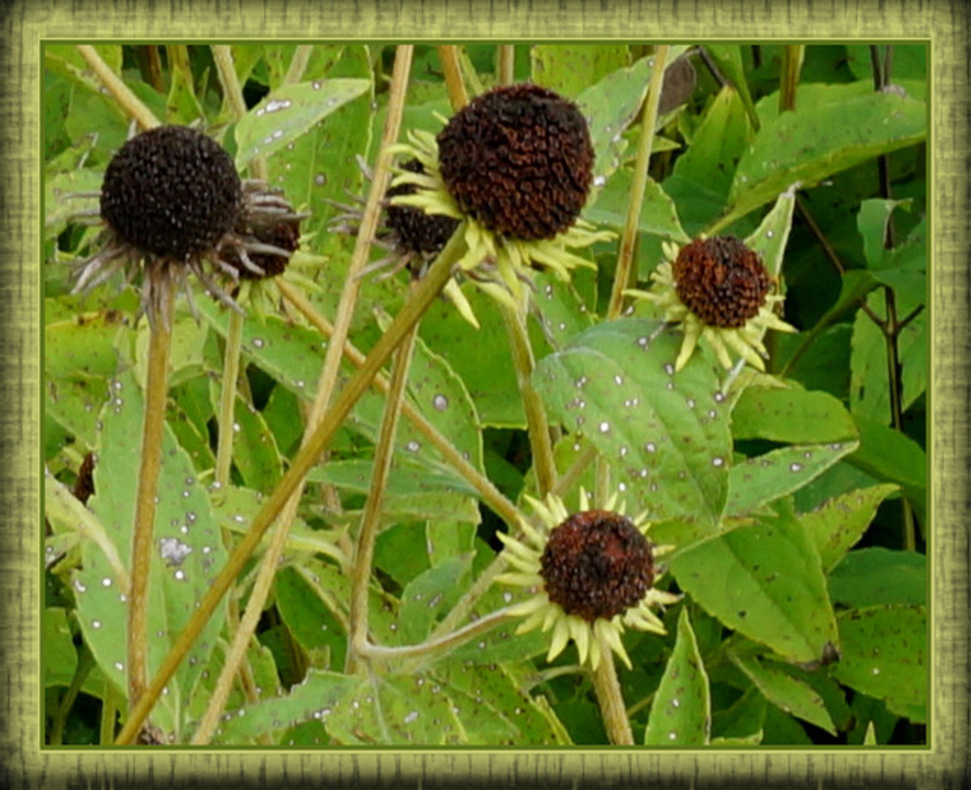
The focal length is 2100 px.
Q: Give me the width of the broad green leaf near (170, 555), please.
A: Somewhere near 1.8 centimetres.
Q: Based on this photo, what's the distance between the seed cone near (518, 161) and the green stem near (320, 404)?
A: Looks like 5.0 centimetres.
Q: Give me the range from the camera to the seed cone near (518, 161).
A: It's about 23.1 centimetres away.
Q: In the real world, how wide is the seed cone near (518, 161)?
A: I'd estimate 1.7 centimetres.
